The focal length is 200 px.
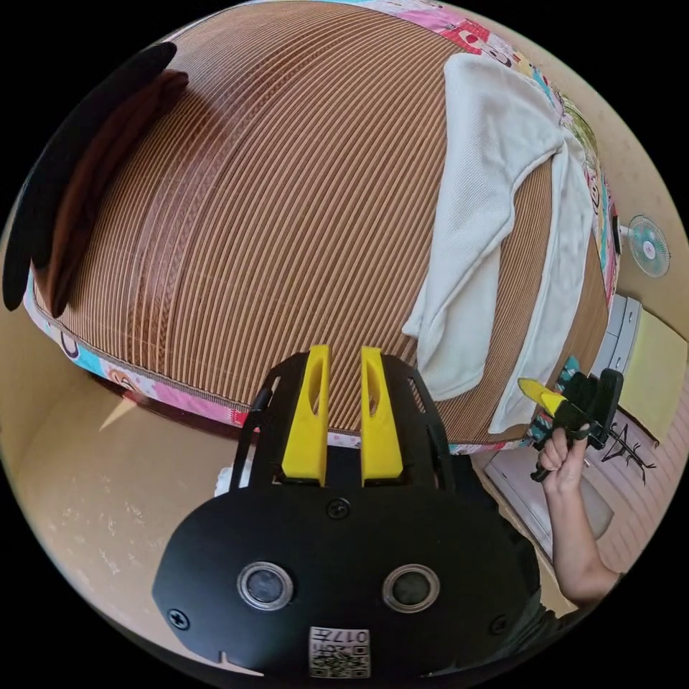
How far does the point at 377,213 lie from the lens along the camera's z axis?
206 mm

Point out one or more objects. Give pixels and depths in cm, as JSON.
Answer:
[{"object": "pants", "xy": [487, 214], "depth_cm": 19.1}]

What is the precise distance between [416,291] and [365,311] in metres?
0.074

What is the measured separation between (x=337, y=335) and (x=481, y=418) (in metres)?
0.391

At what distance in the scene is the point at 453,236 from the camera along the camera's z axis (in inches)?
8.06

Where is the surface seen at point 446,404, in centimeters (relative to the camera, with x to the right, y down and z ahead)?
(18.6, 9.8, 34.4)

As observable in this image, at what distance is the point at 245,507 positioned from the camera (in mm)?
44

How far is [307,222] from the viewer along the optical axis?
199 mm

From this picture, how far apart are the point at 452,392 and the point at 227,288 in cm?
36.2

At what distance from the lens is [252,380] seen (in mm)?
261

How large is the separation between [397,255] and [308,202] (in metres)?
0.124

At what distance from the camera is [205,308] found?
0.698 feet

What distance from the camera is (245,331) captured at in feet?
0.765

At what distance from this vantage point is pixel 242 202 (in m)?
0.175

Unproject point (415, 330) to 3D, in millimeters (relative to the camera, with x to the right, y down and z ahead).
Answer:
(89, -28, 254)

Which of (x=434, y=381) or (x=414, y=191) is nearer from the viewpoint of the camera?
(x=414, y=191)
